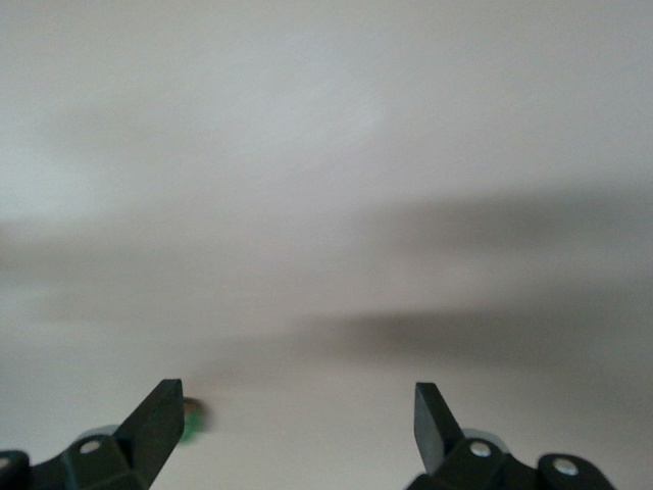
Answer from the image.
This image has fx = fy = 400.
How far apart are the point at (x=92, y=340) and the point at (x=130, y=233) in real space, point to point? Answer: about 102 millimeters
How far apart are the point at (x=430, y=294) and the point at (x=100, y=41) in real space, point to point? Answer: about 274 millimeters
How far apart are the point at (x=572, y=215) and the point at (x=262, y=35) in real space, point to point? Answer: about 209 millimeters
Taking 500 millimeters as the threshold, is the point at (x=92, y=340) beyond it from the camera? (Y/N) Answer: N
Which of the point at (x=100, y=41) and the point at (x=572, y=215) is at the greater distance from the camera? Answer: the point at (x=100, y=41)
